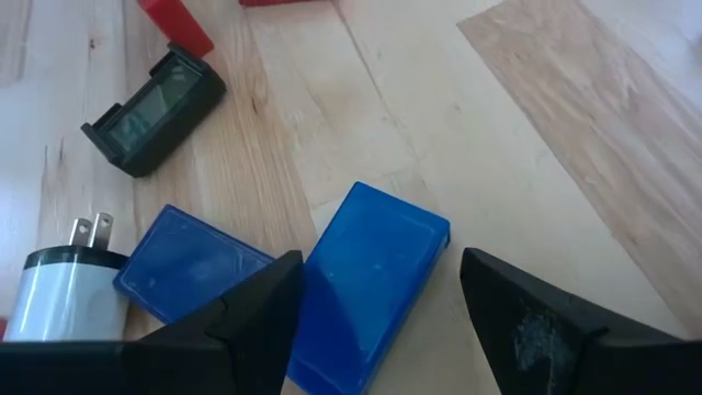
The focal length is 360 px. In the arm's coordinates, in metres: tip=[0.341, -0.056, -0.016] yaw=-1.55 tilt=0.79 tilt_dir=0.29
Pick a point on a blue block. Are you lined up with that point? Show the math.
Blue block: at (368, 285)
Spot straight below the gripper: (385, 262)
Offset right in the image ≈ -0.003 m
Offset up in the image ≈ -0.008 m
Image right, in the arm's axes = (cos(yaw), sin(yaw)) = (cos(-1.55), sin(-1.55)) = (0.021, -1.000)
Image up, in the arm's axes = (-sin(yaw), cos(yaw)) = (1.000, 0.021)
Move = offset right · image right + offset up · image up = -0.003 · (0.021, -1.000) + (-0.008) · (1.000, 0.021) = (-0.008, 0.003) m
Goal = tip + move = (0.341, -0.056) + (-0.008, 0.003) = (0.333, -0.053) m
Length of the move = √((-0.008)² + 0.003²) = 0.009 m
Lined up (within 0.02 m)? 0.009 < 0.02, so yes
